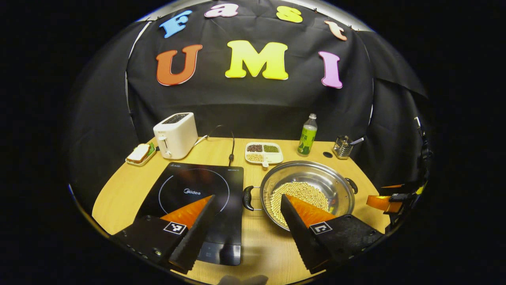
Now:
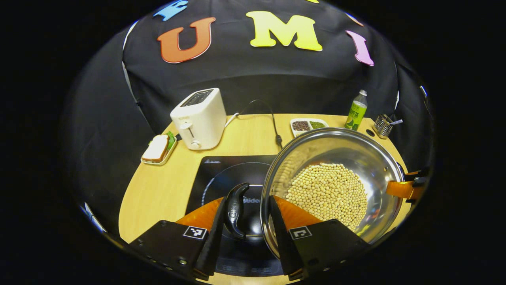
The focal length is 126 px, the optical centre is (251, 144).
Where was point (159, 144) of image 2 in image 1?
[141, 150]
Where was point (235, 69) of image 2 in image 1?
[209, 97]
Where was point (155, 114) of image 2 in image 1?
[142, 127]
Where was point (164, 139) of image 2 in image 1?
[146, 147]
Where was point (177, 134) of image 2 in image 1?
[157, 146]
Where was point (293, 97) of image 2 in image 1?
[256, 124]
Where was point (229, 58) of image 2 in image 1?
[207, 88]
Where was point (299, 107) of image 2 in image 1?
[261, 132]
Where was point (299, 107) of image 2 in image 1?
[262, 132]
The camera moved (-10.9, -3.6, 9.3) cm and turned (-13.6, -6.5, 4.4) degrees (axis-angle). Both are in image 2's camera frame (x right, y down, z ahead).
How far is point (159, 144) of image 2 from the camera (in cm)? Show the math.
Same point in image 1: (141, 150)
Lens distortion: too large to triangulate
Depth by eye: about 36.1 cm
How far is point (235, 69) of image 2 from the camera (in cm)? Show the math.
Same point in image 1: (209, 97)
Lens distortion: too large to triangulate
Depth by eye: about 44.4 cm
